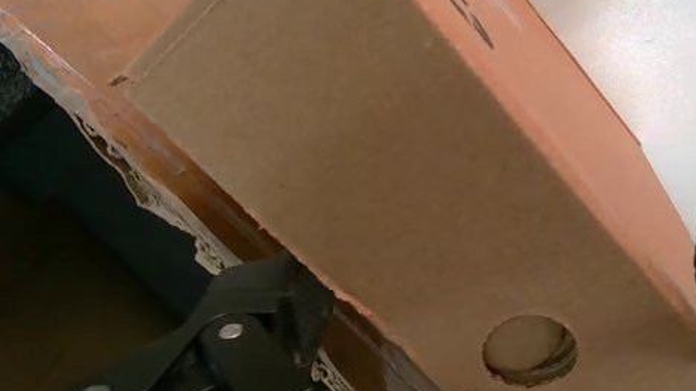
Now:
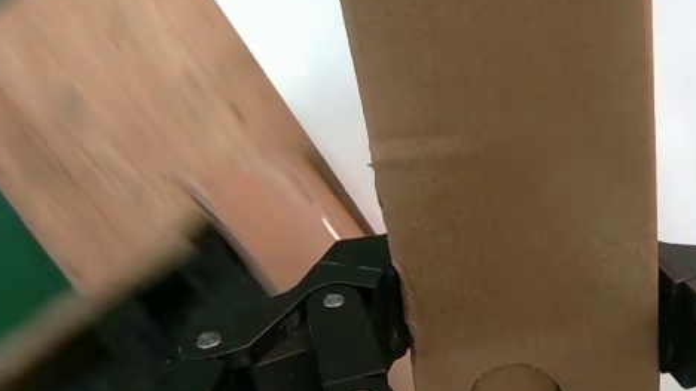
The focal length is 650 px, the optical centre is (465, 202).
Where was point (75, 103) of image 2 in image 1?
out of view
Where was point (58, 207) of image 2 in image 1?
out of view
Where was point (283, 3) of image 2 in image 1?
out of view
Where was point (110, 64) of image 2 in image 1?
out of view
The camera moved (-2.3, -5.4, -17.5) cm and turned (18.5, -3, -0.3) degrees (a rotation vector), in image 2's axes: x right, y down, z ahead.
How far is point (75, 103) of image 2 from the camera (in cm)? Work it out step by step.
Same point in image 1: out of view, so can't triangulate
Depth by eye ≈ 49.2 cm
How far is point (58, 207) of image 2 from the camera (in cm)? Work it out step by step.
Same point in image 1: out of view, so can't triangulate
Depth by eye ≈ 50.5 cm
